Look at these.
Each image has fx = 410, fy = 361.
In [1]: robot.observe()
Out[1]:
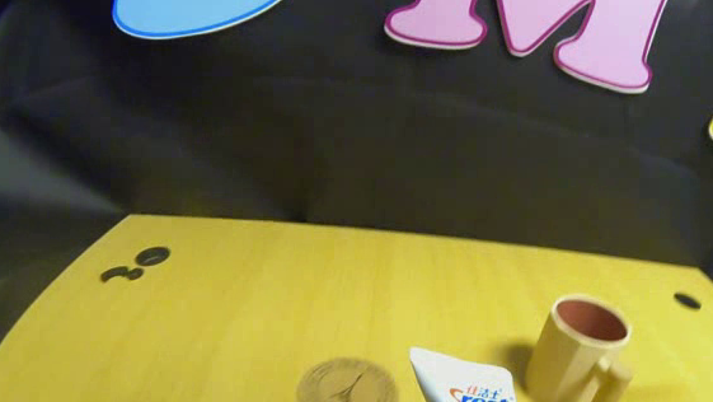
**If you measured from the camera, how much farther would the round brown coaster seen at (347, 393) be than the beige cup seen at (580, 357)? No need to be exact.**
7 centimeters

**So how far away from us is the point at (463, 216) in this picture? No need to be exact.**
58 centimeters

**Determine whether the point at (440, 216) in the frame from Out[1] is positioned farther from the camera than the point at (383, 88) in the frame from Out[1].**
Yep

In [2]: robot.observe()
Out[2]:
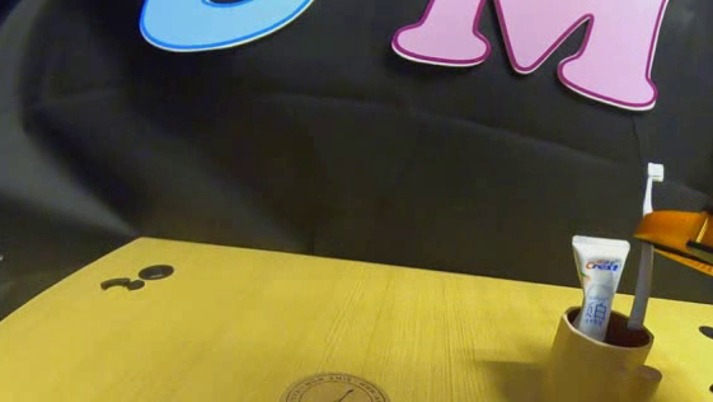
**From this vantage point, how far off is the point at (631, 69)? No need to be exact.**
43 centimeters

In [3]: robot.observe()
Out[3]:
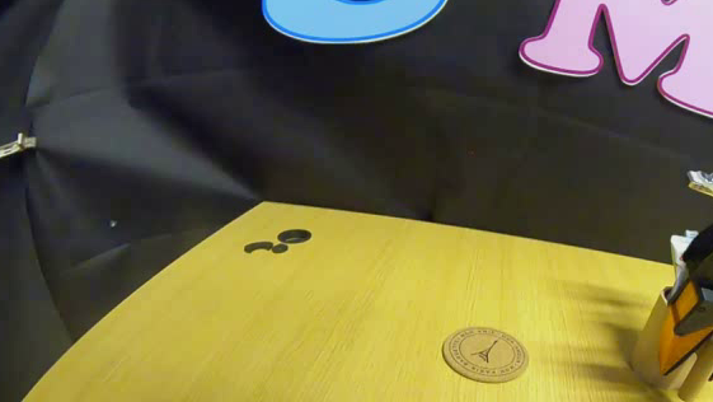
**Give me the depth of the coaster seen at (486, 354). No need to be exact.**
37 centimeters

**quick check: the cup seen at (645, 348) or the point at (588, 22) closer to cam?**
The cup seen at (645, 348)

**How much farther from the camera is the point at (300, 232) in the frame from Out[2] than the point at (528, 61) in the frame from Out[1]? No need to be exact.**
17 centimeters

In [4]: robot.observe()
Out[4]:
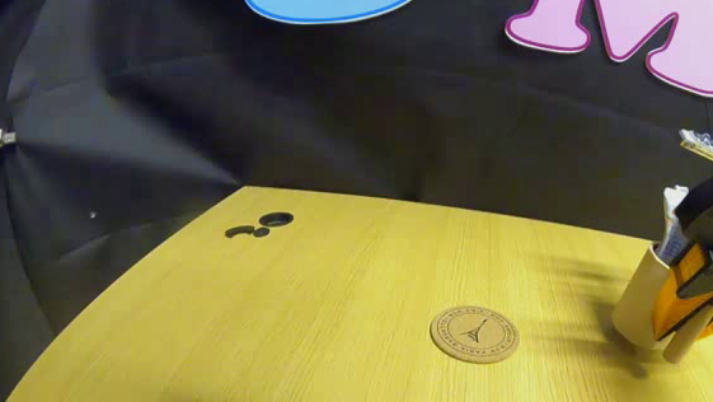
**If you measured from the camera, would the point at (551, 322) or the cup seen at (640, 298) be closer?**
The cup seen at (640, 298)

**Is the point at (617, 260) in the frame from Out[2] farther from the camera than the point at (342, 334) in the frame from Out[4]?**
Nope

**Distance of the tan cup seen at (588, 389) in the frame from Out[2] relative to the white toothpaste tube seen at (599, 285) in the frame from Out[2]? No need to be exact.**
9 centimeters

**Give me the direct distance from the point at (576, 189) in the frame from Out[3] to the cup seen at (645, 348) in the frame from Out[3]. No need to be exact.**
34 centimeters

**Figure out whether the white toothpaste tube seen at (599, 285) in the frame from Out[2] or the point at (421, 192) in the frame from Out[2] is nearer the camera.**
The white toothpaste tube seen at (599, 285) in the frame from Out[2]

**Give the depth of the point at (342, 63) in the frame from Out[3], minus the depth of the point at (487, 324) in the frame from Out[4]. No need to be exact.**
22 centimeters

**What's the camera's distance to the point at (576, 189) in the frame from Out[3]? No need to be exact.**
58 centimeters

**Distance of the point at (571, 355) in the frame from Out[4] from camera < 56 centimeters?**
Yep

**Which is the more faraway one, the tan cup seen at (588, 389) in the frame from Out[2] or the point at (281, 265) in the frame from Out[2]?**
The point at (281, 265) in the frame from Out[2]

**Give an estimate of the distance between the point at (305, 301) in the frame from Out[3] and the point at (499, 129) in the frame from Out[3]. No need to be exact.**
39 centimeters

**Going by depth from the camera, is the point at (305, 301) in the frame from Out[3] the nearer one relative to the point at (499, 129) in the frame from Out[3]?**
Yep

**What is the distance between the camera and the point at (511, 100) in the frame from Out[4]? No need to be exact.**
56 centimeters

